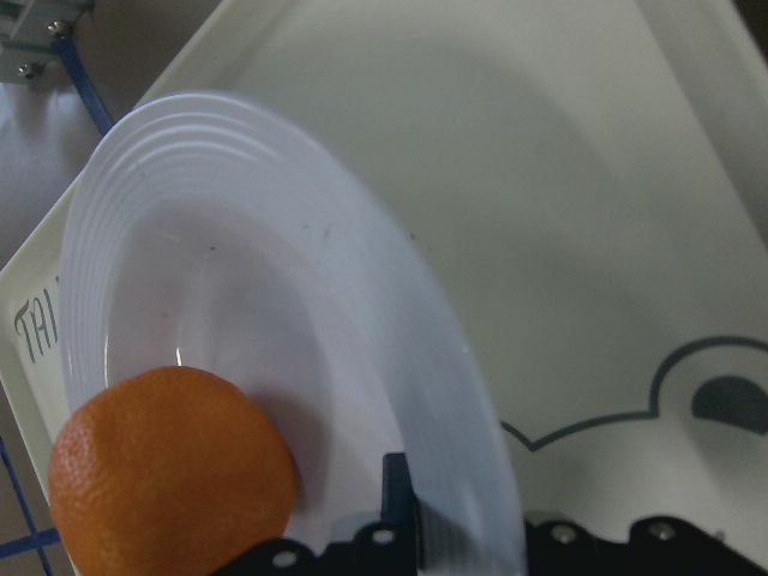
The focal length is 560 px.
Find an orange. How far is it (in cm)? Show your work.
Location: (172, 479)
Opposite edges: (49, 471), (293, 471)
Apparent size = 293 − 49 = 244 px
Actual size ≈ 6.9 cm
Distance = focal length × actual size ÷ apparent size = 560 × 6.9 ÷ 244 = 15.8 cm
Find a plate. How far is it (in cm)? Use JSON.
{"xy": [225, 251], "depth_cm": 17.0}
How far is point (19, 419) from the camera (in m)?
0.331
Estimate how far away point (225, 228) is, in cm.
16.1
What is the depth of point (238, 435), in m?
0.167
